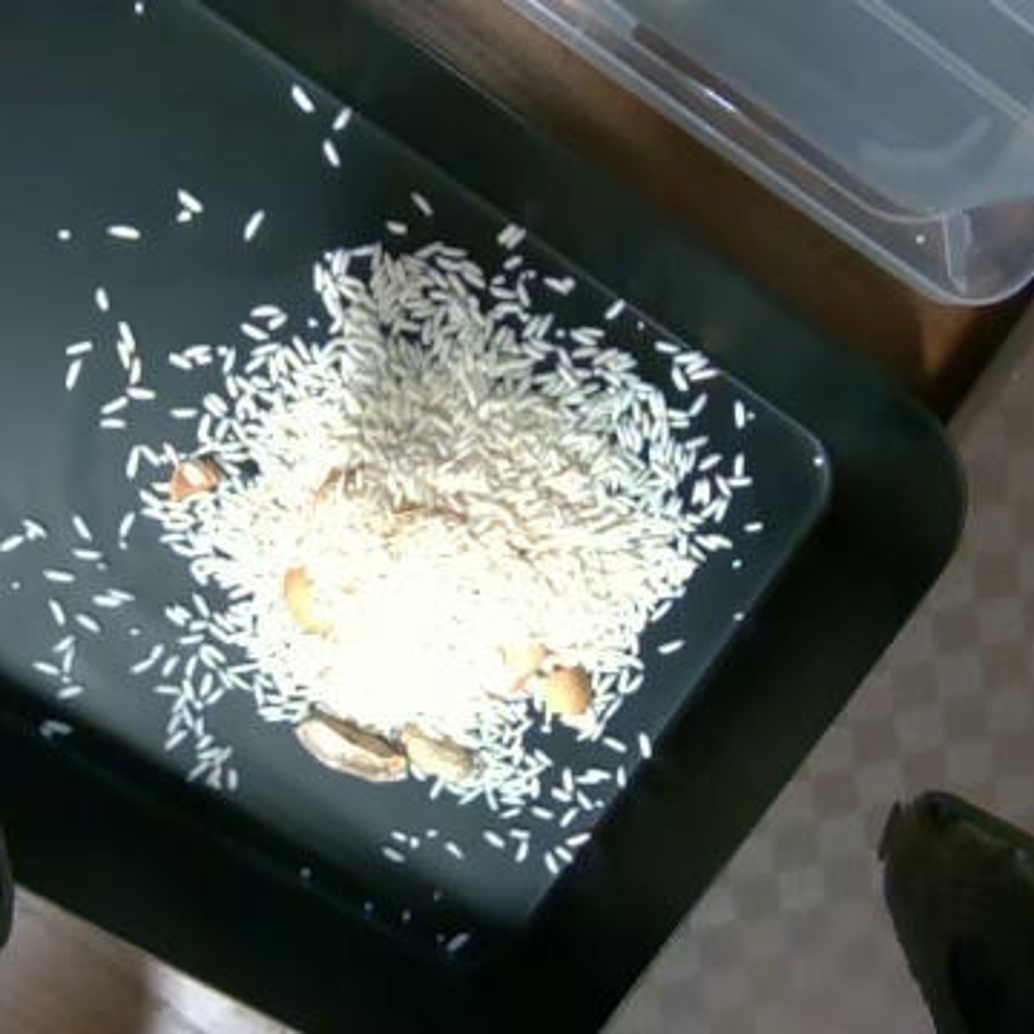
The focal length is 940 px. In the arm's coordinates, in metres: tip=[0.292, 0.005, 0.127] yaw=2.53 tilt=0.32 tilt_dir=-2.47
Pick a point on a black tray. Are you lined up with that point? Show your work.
Black tray: pixel (176, 863)
Spot straight below the gripper: (385, 578)
Offset right in the picture ~ -0.051 m
Offset up in the picture ~ -0.069 m
Picture right, in the arm's axes = (cos(yaw), sin(yaw)) = (cos(2.53), sin(2.53)) = (-0.819, 0.574)
Picture up, in the arm's axes = (-sin(yaw), cos(yaw)) = (-0.574, -0.819)
Move = offset right * picture right + offset up * picture up = -0.051 * (-0.819, 0.574) + (-0.069) * (-0.574, -0.819) = (0.081, 0.027) m
New position = tip + move = (0.292, 0.005) + (0.081, 0.027) = (0.373, 0.032) m
Length of the move = sqrt(0.081**2 + 0.027**2) = 0.085 m
Lined up (within 0.02 m)? 0.085 >= 0.02, so no
